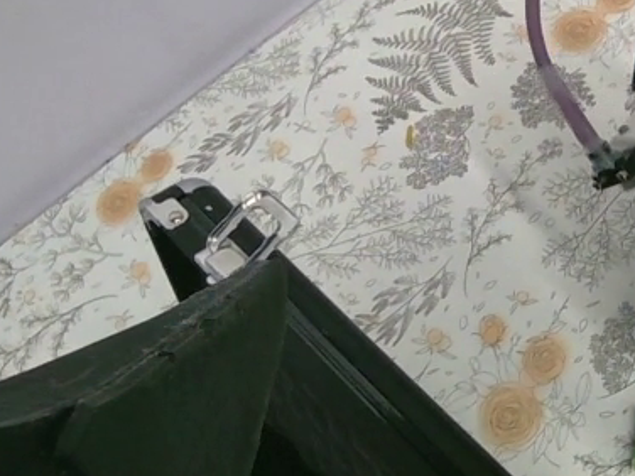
**Question:** Is point (x=419, y=377) less than 200 millimetres away from where the picture was taken?
(1) Yes
(2) No
**Answer:** 2

**Question:** Calculate the distance from point (x=602, y=12) to point (x=164, y=173).
(1) 171 millimetres
(2) 369 millimetres
**Answer:** 2

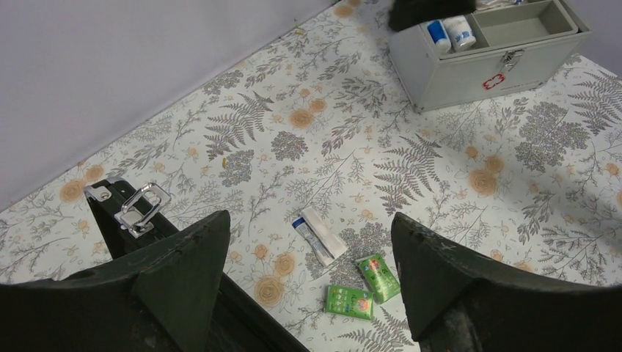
**Question:** Is point (x=59, y=315) less than 30 millimetres away from where the picture was taken?
(1) Yes
(2) No
**Answer:** 2

**Question:** Calculate the distance from point (x=59, y=315) to point (x=427, y=160).
(1) 2160 millimetres
(2) 835 millimetres
(3) 1343 millimetres
(4) 520 millimetres
**Answer:** 4

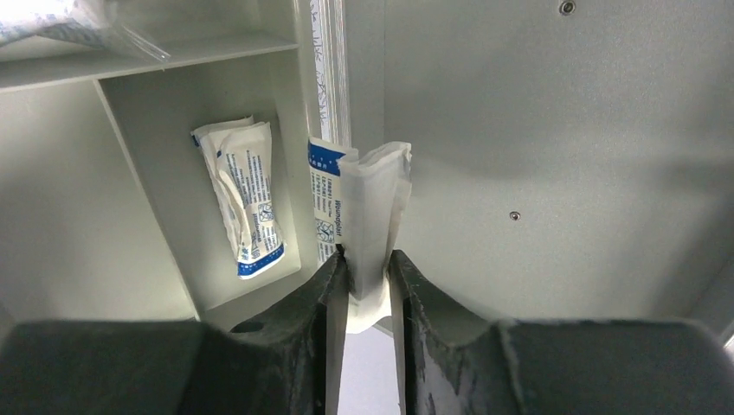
**Question:** Is point (x=630, y=336) less than 50 millimetres away from where the picture was taken?
(1) Yes
(2) No
**Answer:** 1

**Question:** Calculate the distance from point (x=432, y=251) to point (x=495, y=218).
(1) 85 millimetres
(2) 51 millimetres
(3) 31 millimetres
**Answer:** 2

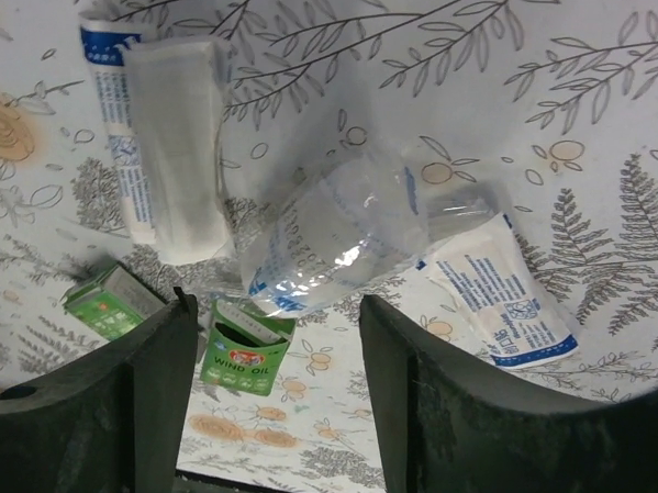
**Question:** Is point (x=378, y=329) less than 75 millimetres away from where the picture was taken?
(1) Yes
(2) No
**Answer:** 2

**Question:** Calculate the distance from point (x=374, y=250) to point (x=650, y=356).
(1) 276 millimetres
(2) 70 millimetres
(3) 139 millimetres
(4) 35 millimetres
**Answer:** 3

